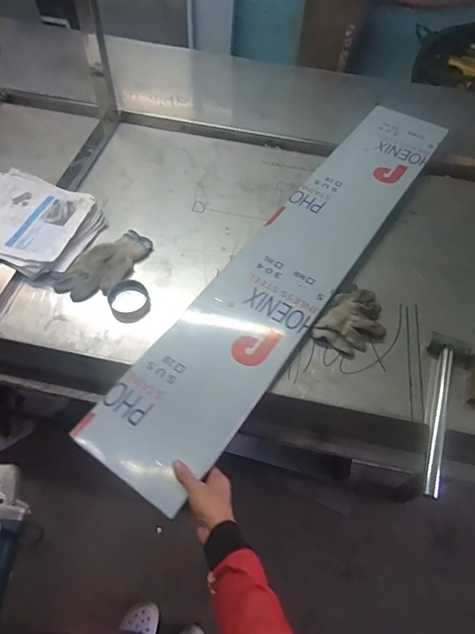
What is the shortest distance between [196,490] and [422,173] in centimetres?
93.6

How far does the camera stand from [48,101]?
1228mm

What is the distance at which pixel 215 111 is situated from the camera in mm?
1679

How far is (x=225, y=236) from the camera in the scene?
3.162 feet

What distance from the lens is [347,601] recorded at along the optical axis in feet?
4.284

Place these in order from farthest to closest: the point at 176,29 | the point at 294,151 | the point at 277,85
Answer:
the point at 176,29
the point at 277,85
the point at 294,151

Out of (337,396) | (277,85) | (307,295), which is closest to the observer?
(337,396)

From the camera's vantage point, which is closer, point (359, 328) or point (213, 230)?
point (359, 328)

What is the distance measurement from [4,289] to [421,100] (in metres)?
1.383

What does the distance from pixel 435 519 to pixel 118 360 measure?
1.189 meters

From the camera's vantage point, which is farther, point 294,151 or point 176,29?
point 176,29

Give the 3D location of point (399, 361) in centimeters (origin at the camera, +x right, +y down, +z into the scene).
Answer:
(30.7, 8.4, 79.6)

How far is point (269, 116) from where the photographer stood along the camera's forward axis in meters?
1.610

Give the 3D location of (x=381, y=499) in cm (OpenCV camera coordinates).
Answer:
(47.5, 60.0, 138.0)

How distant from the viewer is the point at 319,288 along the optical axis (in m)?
0.847

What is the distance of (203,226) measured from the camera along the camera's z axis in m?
0.984

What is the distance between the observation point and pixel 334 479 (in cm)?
140.6

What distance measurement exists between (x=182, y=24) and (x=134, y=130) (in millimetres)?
882

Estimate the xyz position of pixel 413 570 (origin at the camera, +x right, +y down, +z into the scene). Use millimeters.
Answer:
(545, 787, 1302)

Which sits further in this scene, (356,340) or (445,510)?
(445,510)

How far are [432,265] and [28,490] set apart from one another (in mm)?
1365

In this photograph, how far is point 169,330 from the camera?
2.599ft

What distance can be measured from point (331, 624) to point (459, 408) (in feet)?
3.131
